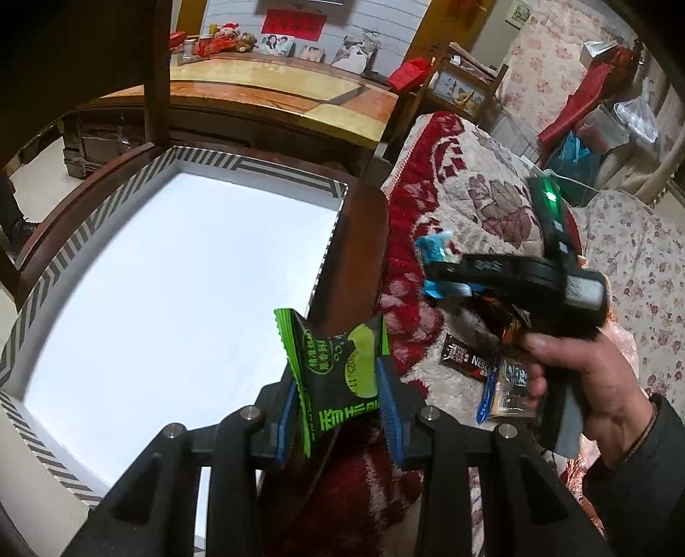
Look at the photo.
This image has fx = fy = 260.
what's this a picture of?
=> a gripper holding a black and green packet beside a white tray with a striped edge, in a cluttered home room.
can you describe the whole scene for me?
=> a black gripper is holding a small black and green packet near a big white tray or box with a striped rim, which sits on a dark wooden chair. to the right, a hand holds a black device with a green light over a red and cream flowered cover with a few small packets and a blue pen on it. behind that there's a wooden table or desk with photos and a small stuffed toy on it.
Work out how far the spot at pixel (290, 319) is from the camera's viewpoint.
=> 10.4 cm.
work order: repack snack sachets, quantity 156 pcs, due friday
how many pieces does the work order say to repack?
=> it says 156 pcs.
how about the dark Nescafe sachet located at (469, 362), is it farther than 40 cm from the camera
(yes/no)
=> No.
